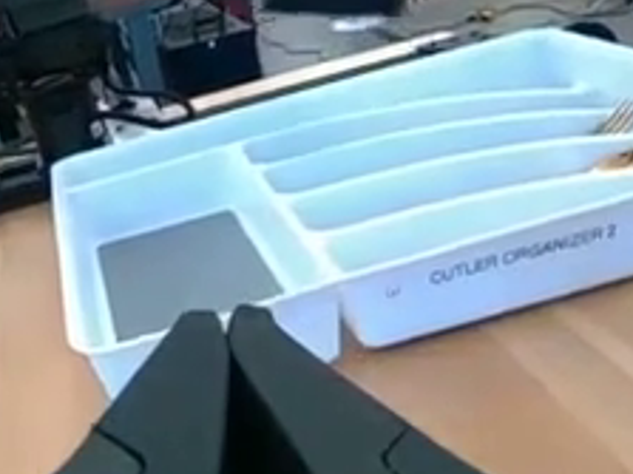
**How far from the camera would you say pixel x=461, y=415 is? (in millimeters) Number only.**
404

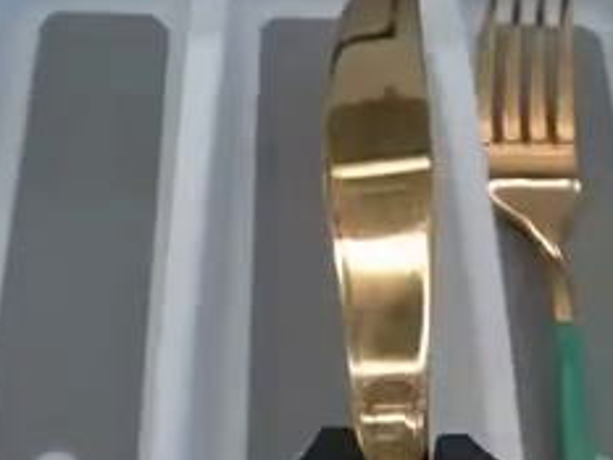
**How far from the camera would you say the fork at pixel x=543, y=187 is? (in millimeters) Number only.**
207

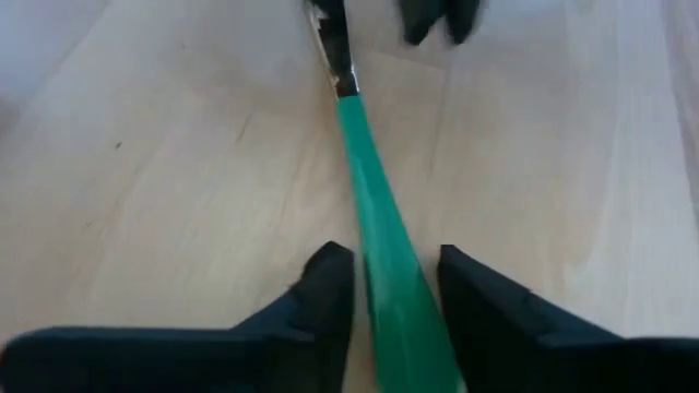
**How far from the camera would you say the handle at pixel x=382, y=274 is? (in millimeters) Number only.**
90

